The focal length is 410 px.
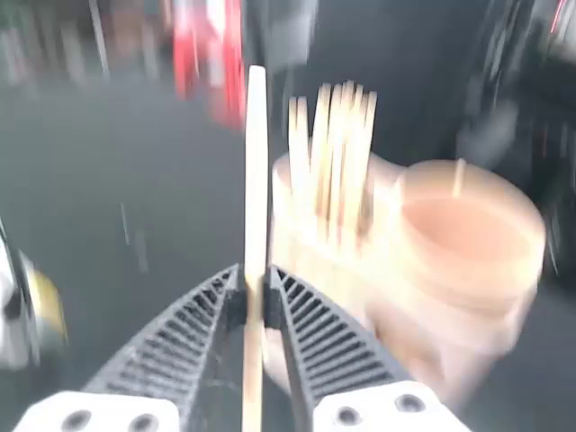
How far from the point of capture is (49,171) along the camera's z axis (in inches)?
18.95

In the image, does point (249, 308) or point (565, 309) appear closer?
point (249, 308)

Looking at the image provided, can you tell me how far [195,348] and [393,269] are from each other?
5.90 inches

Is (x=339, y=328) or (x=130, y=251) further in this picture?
(x=130, y=251)

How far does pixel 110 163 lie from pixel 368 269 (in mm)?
385

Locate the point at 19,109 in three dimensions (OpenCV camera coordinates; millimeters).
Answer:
(-369, -141, 574)

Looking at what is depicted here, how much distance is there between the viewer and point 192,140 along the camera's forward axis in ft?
1.798

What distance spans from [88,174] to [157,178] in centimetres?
8.0

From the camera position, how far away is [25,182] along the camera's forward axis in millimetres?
464

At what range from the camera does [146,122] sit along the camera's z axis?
0.572 m

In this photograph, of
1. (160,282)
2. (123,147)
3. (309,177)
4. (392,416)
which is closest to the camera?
(392,416)

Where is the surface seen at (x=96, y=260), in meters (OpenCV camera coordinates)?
(-0.176, 0.048, 0.389)

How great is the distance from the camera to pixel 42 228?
41.4 cm

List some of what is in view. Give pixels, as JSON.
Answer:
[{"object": "chopstick", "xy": [256, 162]}]

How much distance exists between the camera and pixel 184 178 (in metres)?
0.489

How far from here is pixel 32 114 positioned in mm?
567

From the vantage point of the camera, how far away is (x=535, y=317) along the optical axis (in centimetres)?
38.3

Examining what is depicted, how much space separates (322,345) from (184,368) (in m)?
0.031
